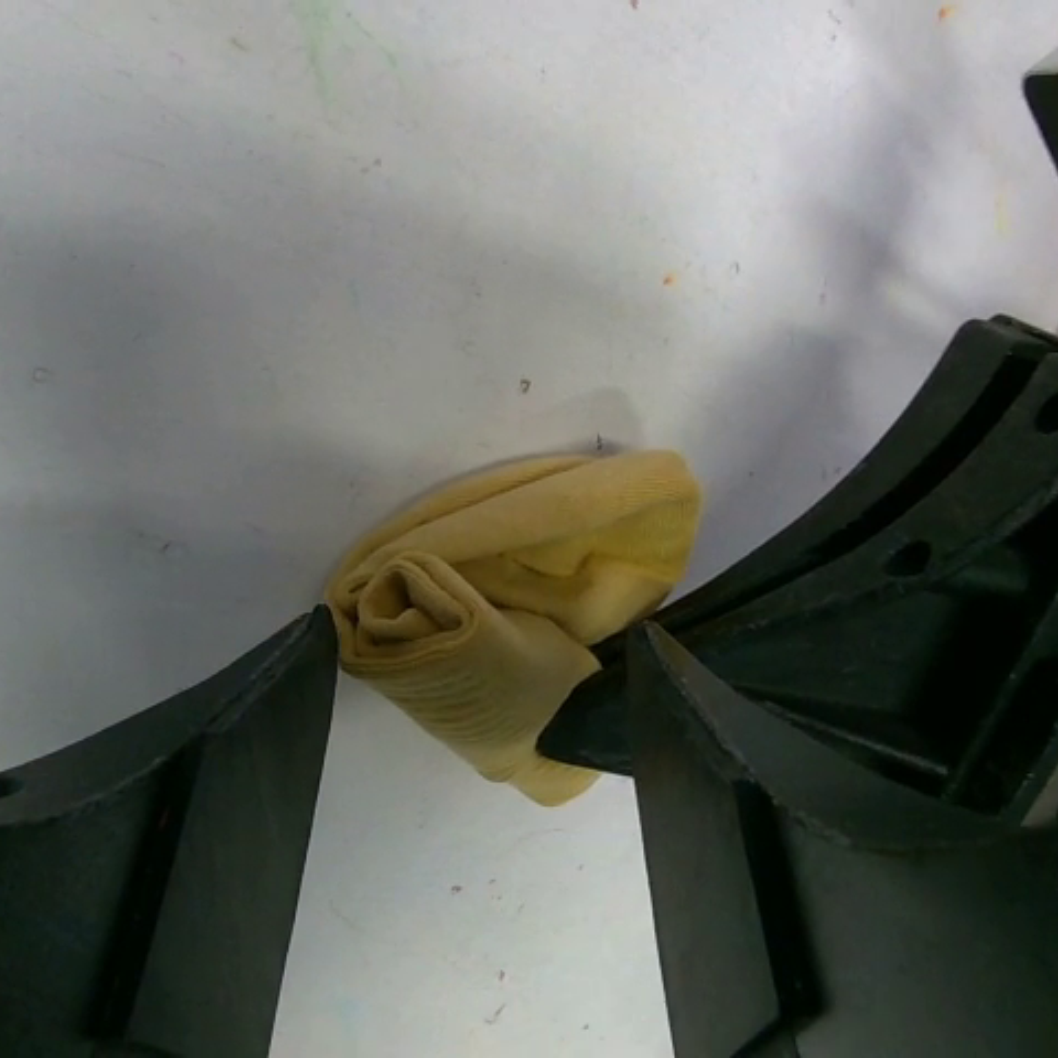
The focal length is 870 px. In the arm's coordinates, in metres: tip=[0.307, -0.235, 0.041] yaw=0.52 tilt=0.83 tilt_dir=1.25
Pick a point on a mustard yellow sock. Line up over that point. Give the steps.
Mustard yellow sock: at (470, 605)
Going straight down, the gripper lands at: (467, 628)
Gap right in the picture ≈ 0.003 m
Gap up in the picture ≈ 0.003 m
Picture right, in the arm's axes = (cos(yaw), sin(yaw)) = (cos(0.52), sin(0.52)) = (0.868, 0.497)
Picture up, in the arm's axes = (-sin(yaw), cos(yaw)) = (-0.497, 0.868)
Move = gap right × picture right + gap up × picture up = 0.003 × (0.868, 0.497) + 0.003 × (-0.497, 0.868) = (0.001, 0.004) m
Target = tip + move = (0.307, -0.235) + (0.001, 0.004) = (0.308, -0.231) m
Distance to move = √(0.001² + 0.004²) = 0.004 m
Lined up already (within 0.02 m)? 0.004 < 0.02, so yes
